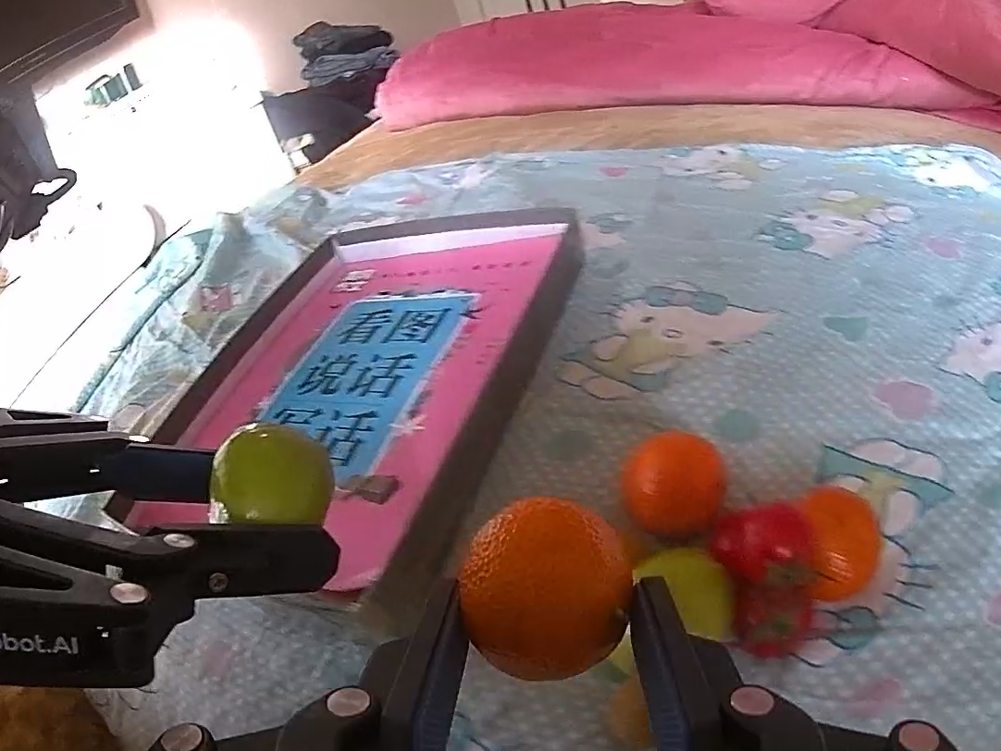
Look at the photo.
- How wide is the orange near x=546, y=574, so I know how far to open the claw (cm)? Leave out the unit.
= 3.4
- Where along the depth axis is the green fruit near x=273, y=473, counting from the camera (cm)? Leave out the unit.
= 14.6
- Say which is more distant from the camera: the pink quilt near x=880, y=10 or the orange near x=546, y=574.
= pink quilt
